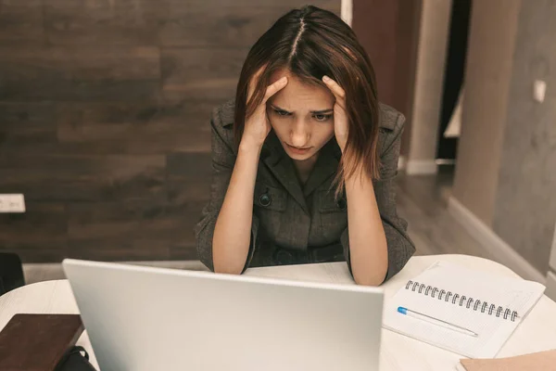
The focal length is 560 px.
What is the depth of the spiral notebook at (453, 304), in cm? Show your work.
Opposite edges: (392, 296), (520, 323)
Physical span across the view ≈ 25.4 cm
Span in the image = √((520 − 392)² + (323 − 296)²) = 131 px
Distance = focal length × physical span ÷ span in the image = 560 × 25.4 ÷ 131 = 108.6 cm
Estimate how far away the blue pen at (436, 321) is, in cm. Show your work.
Opposite edges: (396, 308), (477, 335)
Physical span across the view ≈ 15.9 cm
Span in the image = √((477 − 396)² + (335 − 308)²) = 85 px
Distance = focal length × physical span ÷ span in the image = 560 × 15.9 ÷ 85 = 104.8 cm
